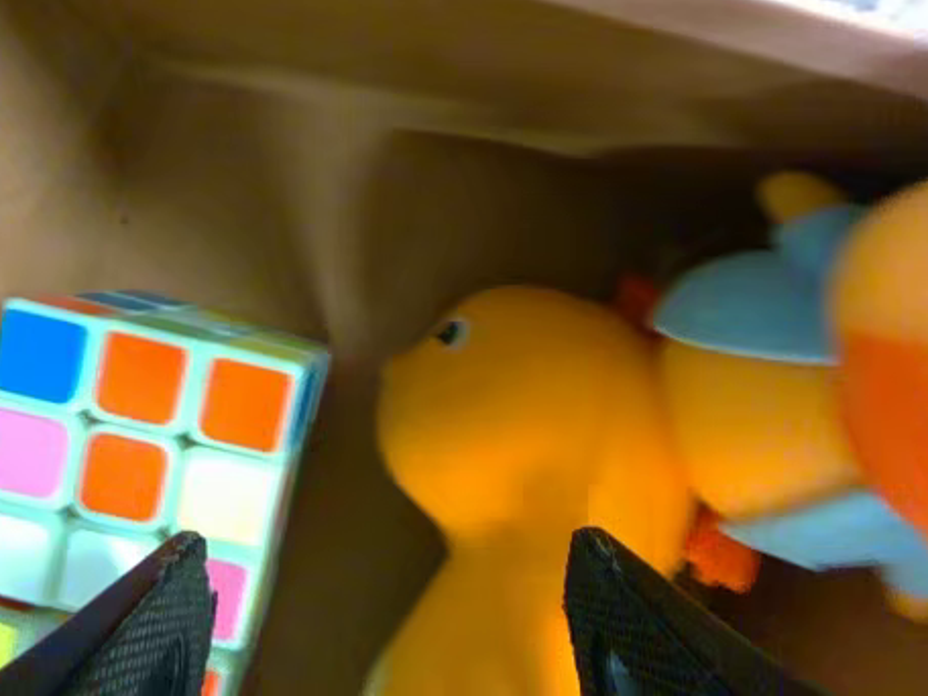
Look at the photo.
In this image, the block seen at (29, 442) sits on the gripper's left.
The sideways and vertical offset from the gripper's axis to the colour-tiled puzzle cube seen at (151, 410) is 43 millimeters to the left and 7 millimeters up.
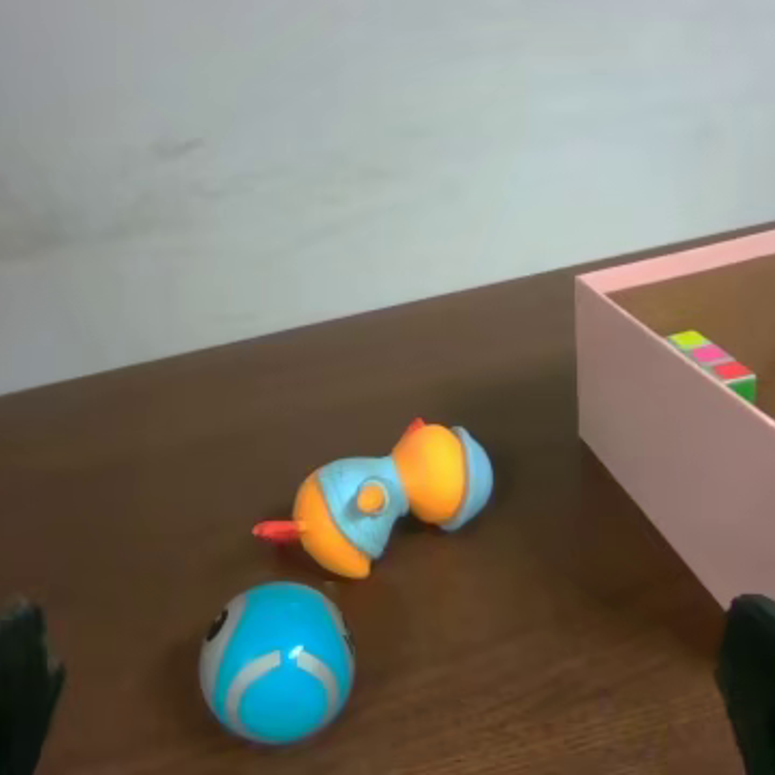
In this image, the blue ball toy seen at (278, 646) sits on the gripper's left.
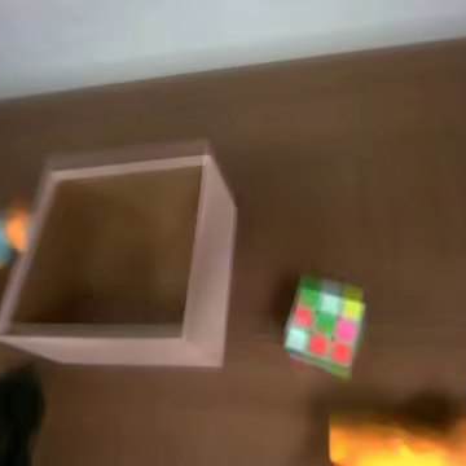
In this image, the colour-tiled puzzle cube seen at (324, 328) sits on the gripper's right.
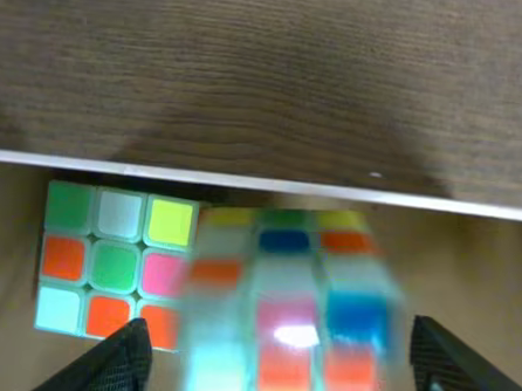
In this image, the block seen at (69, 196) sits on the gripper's left.
